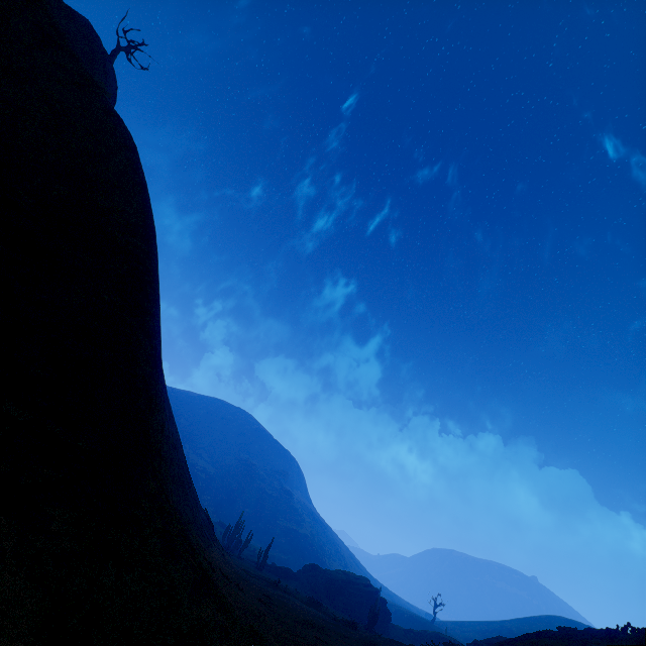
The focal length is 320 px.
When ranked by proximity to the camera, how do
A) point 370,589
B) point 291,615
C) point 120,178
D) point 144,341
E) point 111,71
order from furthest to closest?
point 370,589
point 111,71
point 291,615
point 120,178
point 144,341

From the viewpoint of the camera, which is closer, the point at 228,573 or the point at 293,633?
the point at 293,633

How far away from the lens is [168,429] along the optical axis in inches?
690

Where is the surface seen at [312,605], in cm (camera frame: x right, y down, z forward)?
(-99, 2629, 3009)

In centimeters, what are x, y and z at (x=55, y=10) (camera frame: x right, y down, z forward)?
(-1355, -1579, 1633)

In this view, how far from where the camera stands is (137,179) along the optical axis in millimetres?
11805

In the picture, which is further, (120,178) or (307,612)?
(307,612)

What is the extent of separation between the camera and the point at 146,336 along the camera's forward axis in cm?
855

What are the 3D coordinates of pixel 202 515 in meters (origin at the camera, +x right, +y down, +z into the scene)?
(-8.82, 14.05, 23.61)

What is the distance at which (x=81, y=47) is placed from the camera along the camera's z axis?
17188mm

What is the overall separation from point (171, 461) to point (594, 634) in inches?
910

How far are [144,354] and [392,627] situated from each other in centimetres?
6595

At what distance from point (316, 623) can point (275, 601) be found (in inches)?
99.2

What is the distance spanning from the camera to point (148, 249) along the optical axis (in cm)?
1070

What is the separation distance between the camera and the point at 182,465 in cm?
2003

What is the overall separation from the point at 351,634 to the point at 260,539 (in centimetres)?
6868

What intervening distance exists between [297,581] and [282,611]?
4192 cm

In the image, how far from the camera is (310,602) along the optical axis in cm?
3000

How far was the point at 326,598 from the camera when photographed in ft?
149

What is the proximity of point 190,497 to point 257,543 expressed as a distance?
69020mm

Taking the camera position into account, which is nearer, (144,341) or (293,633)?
(144,341)

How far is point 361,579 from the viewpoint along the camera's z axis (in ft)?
164

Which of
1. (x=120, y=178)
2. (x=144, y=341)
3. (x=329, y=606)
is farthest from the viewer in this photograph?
(x=329, y=606)
